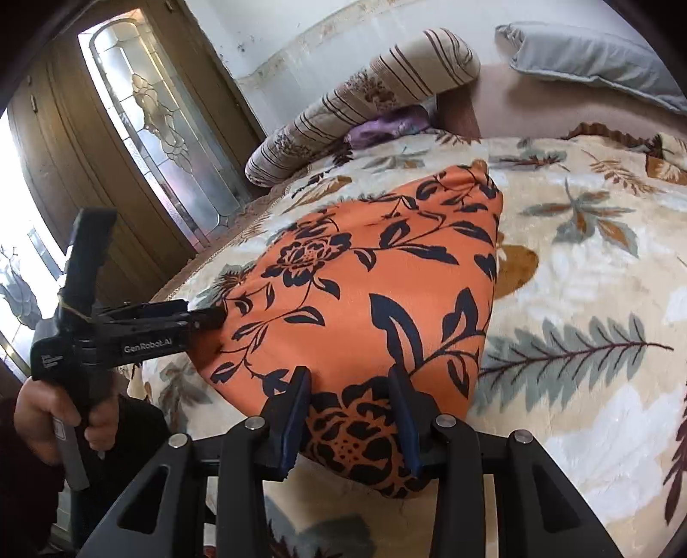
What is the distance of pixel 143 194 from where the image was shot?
2.263 feet

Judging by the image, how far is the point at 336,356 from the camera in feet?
0.441

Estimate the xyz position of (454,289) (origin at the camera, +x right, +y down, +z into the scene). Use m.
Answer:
(0.058, -0.007, 0.135)

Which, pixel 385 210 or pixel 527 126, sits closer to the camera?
pixel 385 210

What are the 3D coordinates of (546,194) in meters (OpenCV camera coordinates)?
(0.253, -0.136, 0.245)

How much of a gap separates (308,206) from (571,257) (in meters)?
0.456

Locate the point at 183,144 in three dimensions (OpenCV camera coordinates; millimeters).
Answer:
(-667, -640, 776)

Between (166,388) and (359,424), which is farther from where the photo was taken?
(166,388)

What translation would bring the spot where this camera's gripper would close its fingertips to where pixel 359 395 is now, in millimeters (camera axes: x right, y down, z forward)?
(4, 7, -13)

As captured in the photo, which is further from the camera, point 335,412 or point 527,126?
point 527,126

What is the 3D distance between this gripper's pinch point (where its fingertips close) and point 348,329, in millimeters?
25

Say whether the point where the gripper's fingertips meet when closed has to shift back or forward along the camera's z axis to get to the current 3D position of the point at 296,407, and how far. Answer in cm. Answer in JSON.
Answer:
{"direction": "back", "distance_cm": 4.2}

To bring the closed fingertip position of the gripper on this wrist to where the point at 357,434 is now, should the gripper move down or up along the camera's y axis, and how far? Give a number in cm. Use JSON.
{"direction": "down", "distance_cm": 2.2}

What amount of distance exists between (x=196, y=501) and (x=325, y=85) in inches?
47.74

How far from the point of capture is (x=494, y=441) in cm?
6.8

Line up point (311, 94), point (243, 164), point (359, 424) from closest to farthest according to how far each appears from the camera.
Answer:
1. point (359, 424)
2. point (311, 94)
3. point (243, 164)

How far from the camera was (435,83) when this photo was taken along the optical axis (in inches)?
14.89

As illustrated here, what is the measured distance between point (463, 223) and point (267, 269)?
0.545ft

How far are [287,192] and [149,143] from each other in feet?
2.236

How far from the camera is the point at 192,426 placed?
0.207 m

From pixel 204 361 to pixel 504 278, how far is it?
0.828 ft

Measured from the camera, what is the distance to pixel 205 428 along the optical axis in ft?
0.654

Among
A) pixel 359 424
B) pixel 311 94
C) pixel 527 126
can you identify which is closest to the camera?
pixel 359 424

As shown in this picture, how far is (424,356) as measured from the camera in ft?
0.393

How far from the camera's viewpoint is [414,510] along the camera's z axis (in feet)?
0.331

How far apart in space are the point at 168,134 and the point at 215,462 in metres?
1.184

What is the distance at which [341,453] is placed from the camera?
0.340 feet
